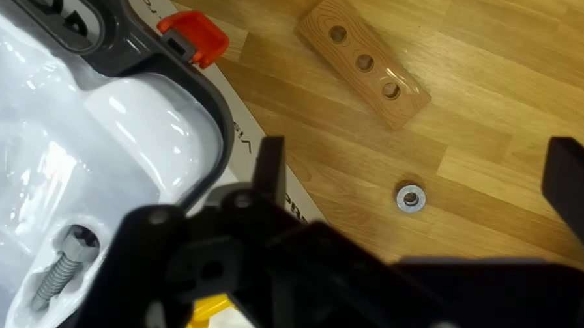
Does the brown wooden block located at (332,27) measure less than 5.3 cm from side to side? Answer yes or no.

Yes.

